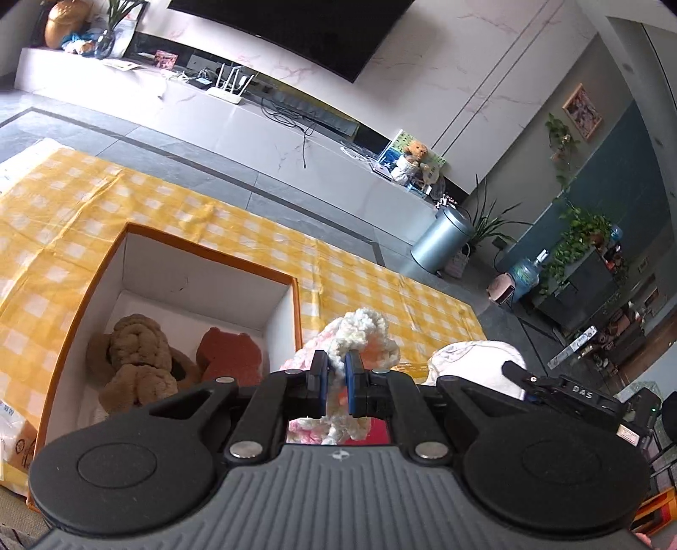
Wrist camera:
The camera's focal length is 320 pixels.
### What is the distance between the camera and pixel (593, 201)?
2187 mm.

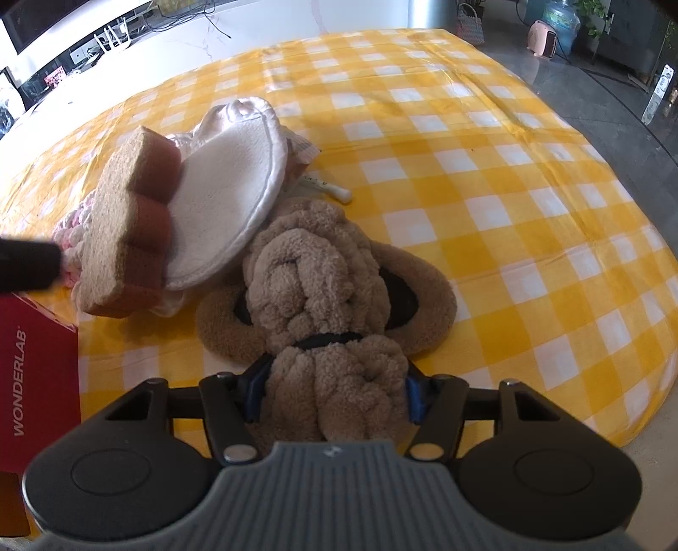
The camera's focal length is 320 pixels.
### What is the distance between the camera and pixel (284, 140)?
160 mm.

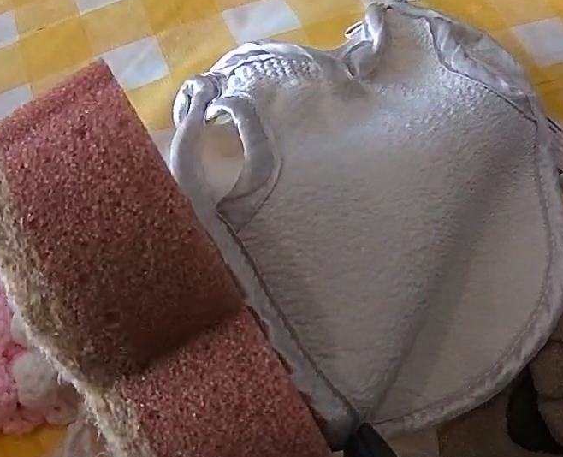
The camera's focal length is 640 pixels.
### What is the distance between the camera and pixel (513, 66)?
197 mm.

